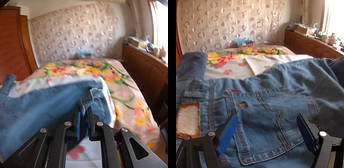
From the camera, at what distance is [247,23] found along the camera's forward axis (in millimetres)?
1623

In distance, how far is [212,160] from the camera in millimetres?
40

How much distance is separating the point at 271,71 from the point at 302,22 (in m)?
2.078

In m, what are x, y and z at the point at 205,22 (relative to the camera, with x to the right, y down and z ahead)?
(-1.083, -1.207, 1.296)

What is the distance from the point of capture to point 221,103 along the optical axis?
0.160 meters

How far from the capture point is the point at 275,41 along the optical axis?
199.6 cm

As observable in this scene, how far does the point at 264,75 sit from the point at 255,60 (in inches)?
6.01

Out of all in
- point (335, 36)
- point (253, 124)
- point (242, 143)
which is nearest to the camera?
point (242, 143)

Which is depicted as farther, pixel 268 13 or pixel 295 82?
pixel 268 13

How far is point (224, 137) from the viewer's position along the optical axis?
2.81 inches

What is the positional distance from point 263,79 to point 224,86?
0.323 ft

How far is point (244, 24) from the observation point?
162.9 cm

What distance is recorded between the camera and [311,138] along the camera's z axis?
61 mm

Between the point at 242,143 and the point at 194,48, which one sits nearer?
the point at 242,143

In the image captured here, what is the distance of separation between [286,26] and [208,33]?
5.537 feet

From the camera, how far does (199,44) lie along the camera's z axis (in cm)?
152.9

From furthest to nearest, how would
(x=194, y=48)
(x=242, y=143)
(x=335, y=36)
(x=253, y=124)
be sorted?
(x=194, y=48)
(x=335, y=36)
(x=253, y=124)
(x=242, y=143)

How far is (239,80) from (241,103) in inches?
2.95

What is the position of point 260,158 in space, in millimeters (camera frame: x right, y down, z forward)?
(-2, 98, 97)

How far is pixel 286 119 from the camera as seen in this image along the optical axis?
14.5 centimetres

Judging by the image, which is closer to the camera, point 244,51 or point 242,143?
point 242,143

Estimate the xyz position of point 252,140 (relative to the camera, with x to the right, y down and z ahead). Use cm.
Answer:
(-1.2, 8.1, 11.9)

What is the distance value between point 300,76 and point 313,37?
5.335ft
